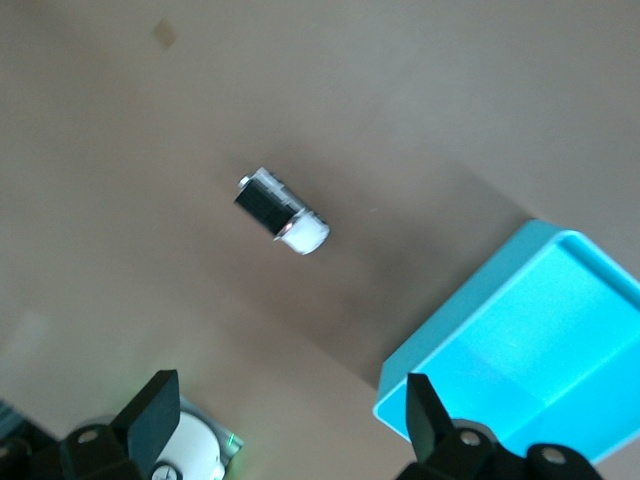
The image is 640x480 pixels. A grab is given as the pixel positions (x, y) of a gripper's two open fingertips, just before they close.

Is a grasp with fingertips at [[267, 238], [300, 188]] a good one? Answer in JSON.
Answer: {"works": true}

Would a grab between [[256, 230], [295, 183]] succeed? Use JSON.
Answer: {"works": true}

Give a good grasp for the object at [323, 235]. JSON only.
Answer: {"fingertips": [[255, 232], [306, 188]]}

